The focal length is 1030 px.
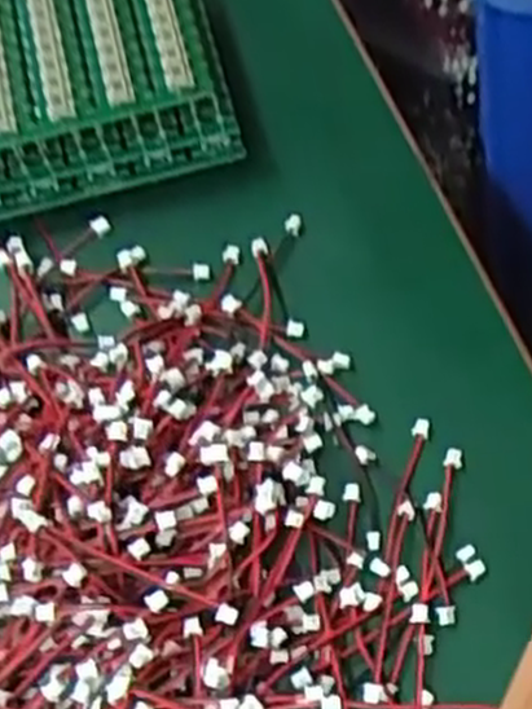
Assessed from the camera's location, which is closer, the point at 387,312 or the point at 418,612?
the point at 418,612

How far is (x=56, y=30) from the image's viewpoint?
350mm

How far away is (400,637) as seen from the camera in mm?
254

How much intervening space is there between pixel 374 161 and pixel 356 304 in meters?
0.057

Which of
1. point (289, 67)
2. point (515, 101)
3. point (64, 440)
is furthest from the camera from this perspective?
point (515, 101)

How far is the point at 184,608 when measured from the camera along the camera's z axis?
9.85 inches

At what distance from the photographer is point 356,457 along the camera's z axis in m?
0.283

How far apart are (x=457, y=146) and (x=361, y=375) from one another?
54.4cm

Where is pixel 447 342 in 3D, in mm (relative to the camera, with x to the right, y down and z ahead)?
(53, -3, 303)

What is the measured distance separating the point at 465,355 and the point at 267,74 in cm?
12.4

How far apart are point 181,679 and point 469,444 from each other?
10.1 cm

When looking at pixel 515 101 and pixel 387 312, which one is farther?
pixel 515 101

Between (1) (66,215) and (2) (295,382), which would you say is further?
(1) (66,215)

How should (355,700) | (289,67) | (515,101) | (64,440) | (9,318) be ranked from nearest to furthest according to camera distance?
(355,700) → (64,440) → (9,318) → (289,67) → (515,101)

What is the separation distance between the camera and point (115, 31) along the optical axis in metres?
0.345

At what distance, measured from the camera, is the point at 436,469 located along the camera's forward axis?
10.98 inches

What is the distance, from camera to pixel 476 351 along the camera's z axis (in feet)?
0.986

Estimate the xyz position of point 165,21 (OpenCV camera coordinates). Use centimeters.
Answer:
(-2.9, -9.9, 34.5)

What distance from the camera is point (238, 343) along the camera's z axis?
0.308 meters

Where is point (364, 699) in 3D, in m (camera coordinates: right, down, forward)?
(0.024, 0.084, 0.244)

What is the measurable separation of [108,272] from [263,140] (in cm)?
6.7

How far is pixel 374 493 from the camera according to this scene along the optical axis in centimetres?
27.7

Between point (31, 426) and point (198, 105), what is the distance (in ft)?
0.365
